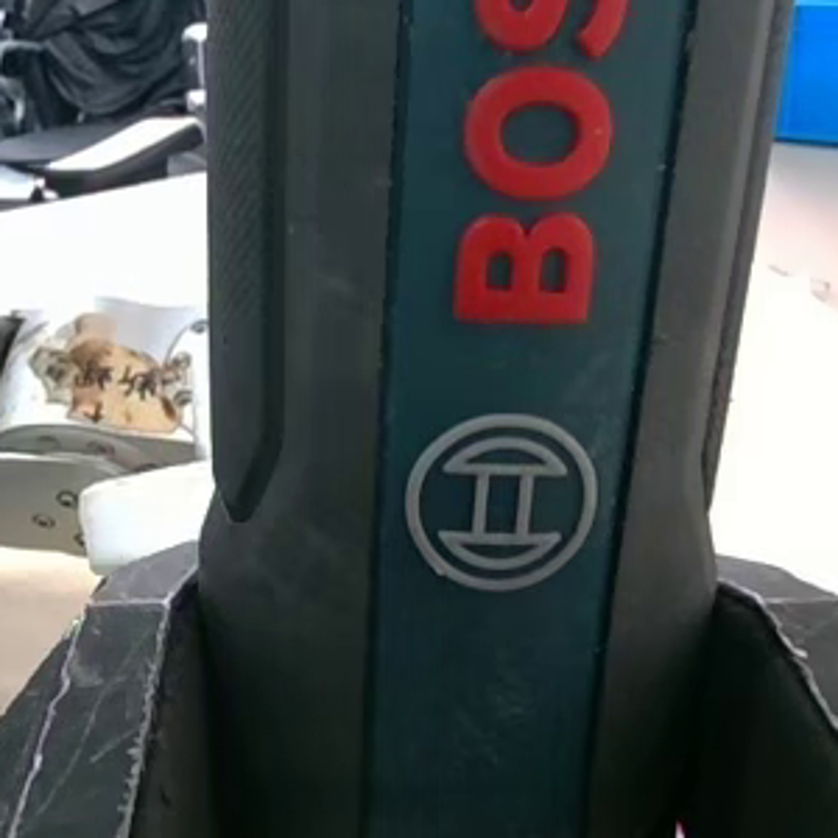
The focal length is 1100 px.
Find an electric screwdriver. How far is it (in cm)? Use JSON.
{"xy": [495, 4], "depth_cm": 5.7}
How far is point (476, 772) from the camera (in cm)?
7.2
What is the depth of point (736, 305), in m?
0.065
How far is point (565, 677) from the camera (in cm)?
7.0
